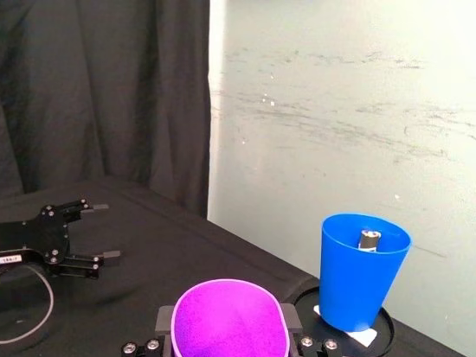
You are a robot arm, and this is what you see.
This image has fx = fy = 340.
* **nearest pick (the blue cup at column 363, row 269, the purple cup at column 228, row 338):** the purple cup
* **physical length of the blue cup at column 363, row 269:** 9.3 centimeters
